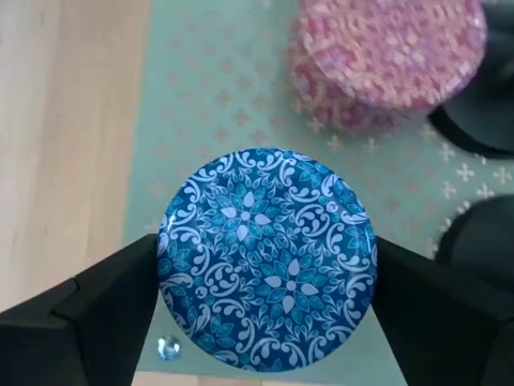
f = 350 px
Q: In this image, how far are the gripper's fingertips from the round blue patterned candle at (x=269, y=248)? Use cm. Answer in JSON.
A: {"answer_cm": 2.3}
